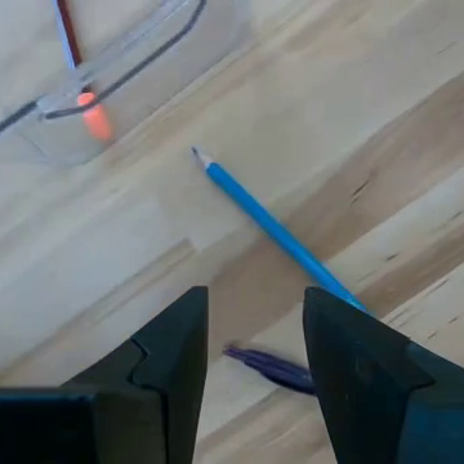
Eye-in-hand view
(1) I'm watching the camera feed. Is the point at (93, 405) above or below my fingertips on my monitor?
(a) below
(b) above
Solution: a
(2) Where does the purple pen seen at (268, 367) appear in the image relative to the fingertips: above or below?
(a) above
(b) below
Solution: b
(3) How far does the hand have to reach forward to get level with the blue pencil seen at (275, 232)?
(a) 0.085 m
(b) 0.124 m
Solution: b
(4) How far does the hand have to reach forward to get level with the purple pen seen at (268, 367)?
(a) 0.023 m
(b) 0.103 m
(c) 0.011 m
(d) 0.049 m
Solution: b
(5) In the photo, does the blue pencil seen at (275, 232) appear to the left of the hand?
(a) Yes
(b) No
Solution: b
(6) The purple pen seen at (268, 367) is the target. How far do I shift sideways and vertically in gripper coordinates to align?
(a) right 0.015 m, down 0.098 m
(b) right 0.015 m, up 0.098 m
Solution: a
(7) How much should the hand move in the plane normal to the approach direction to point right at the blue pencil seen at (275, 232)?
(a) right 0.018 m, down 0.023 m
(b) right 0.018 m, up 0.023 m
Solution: a
